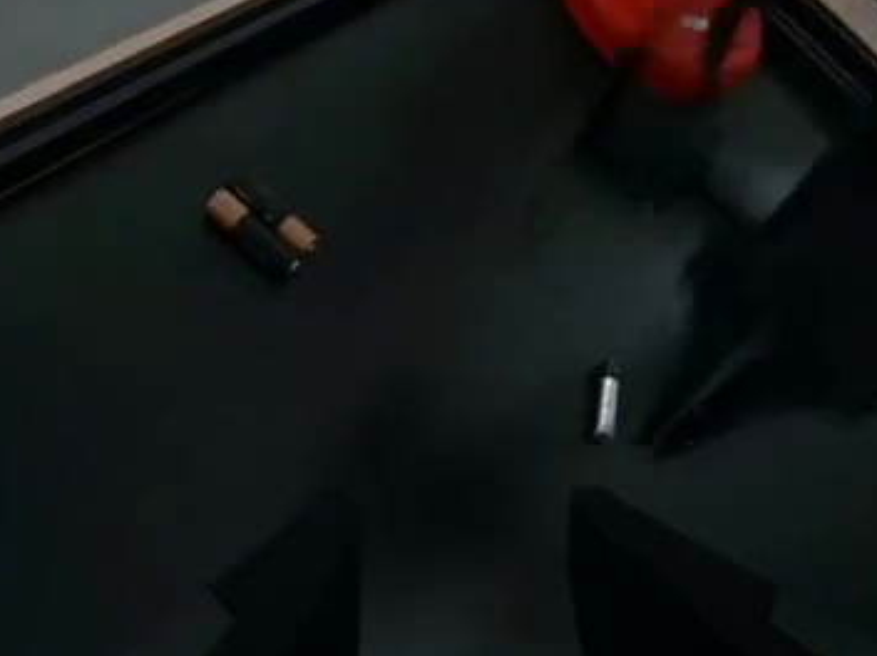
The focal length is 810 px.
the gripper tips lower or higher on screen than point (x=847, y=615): higher
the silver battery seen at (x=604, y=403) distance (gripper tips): 31.4 cm
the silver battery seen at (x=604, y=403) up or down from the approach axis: down
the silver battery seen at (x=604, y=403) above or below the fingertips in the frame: above
